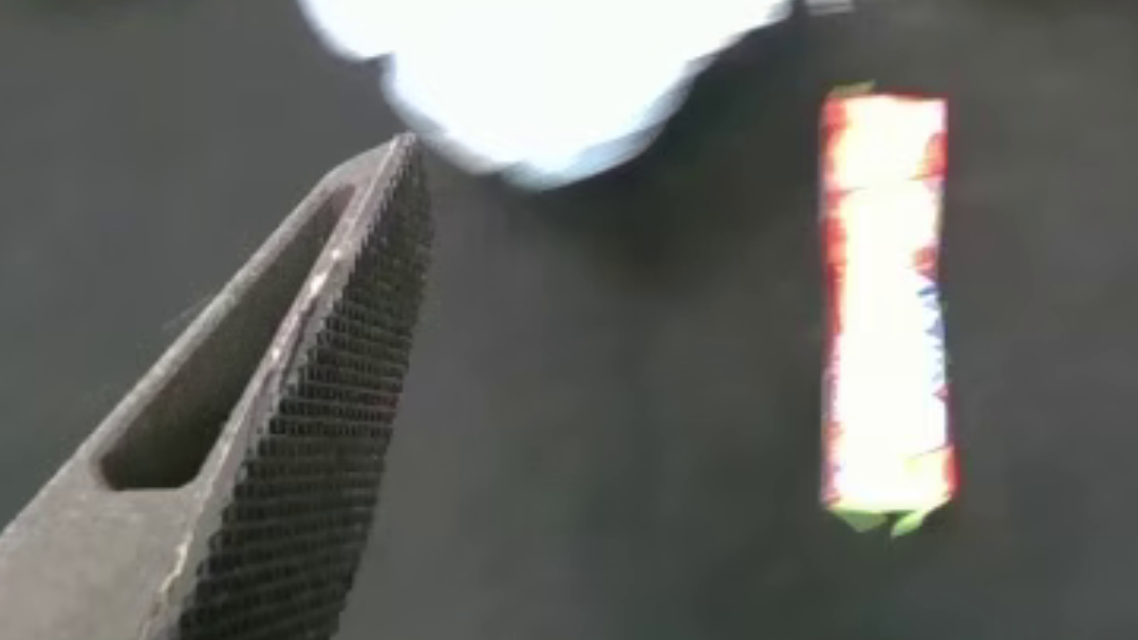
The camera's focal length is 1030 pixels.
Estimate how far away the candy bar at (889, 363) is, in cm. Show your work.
True size ≈ 13.0 cm
Edges: (889, 96), (889, 524)
Size in pixels = 524 − 96 = 428 px
Distance = focal length × true size / size in pixels = 1030 × 13.0 / 428 = 31.3 cm
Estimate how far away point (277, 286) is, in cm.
9.6
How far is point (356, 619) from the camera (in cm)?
27.2
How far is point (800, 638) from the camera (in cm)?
27.9
